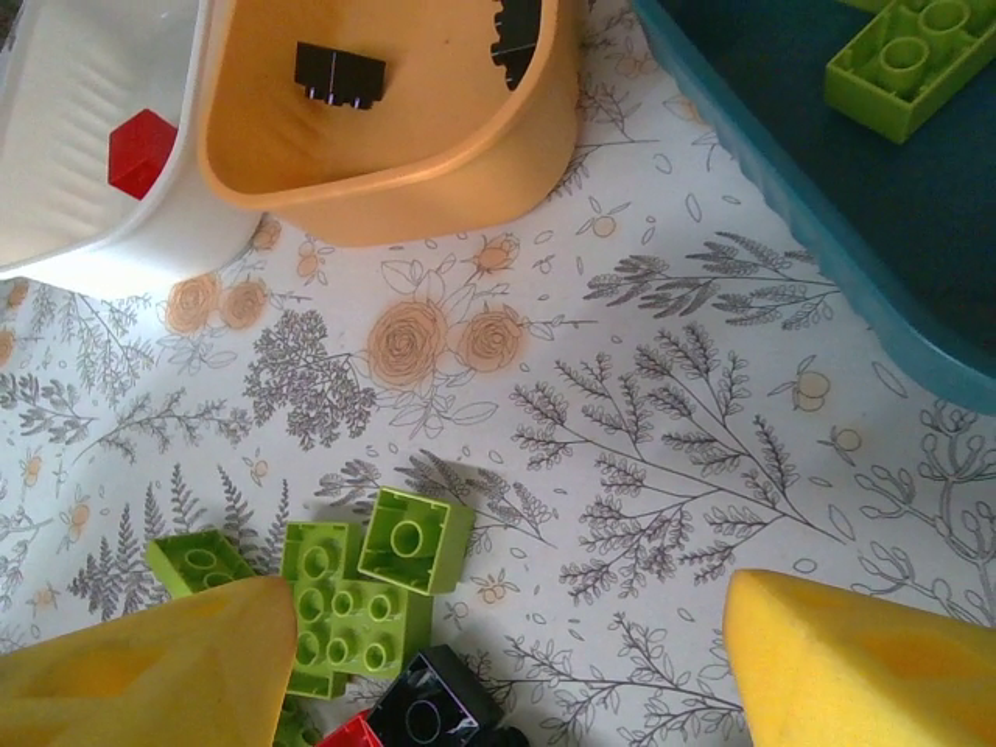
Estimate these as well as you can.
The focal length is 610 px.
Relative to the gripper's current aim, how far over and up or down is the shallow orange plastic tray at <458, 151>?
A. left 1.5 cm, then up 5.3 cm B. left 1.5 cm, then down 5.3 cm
A
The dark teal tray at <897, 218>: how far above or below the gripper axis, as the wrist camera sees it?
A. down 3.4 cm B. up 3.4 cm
B
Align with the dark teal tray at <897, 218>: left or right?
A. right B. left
A
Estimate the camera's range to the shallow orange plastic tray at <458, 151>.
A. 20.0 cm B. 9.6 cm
A
